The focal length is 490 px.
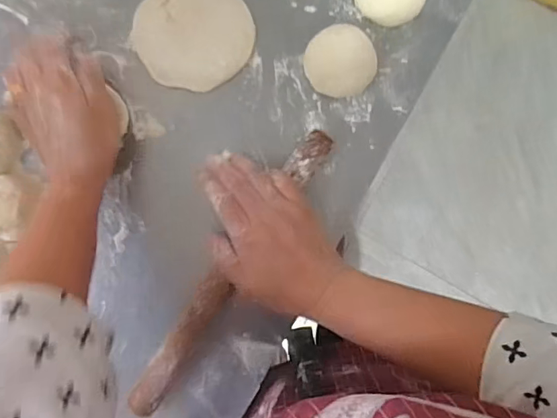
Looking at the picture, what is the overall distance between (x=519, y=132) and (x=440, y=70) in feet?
0.898

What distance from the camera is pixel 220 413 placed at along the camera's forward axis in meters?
0.467

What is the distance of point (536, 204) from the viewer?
131.1 centimetres

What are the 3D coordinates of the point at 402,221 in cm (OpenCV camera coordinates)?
(32.8, 2.9, 130.6)

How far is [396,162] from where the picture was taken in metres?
1.287

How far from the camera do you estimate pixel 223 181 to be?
0.426 meters

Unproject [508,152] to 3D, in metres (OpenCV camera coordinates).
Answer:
(0.608, -0.153, 1.289)

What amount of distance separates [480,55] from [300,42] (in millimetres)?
965

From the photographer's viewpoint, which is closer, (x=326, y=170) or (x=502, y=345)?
(x=502, y=345)

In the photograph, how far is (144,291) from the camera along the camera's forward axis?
0.460 metres

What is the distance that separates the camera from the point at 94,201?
0.387m

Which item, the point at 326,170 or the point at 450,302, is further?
the point at 326,170

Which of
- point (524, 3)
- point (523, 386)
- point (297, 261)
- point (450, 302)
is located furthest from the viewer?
point (524, 3)

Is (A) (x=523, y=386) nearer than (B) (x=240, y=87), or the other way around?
(A) (x=523, y=386)

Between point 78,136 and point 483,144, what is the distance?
1140 mm

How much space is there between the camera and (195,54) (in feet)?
1.464

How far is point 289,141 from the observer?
0.460m

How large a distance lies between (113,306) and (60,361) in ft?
0.535

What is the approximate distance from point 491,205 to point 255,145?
1.016m

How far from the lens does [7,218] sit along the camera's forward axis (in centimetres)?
41.8

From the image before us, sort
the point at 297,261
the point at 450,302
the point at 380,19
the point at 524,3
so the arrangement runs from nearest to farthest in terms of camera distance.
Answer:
the point at 450,302, the point at 297,261, the point at 380,19, the point at 524,3

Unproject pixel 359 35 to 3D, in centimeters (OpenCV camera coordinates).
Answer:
(7.5, -16.0, 43.8)

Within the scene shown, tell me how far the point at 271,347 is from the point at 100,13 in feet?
1.153
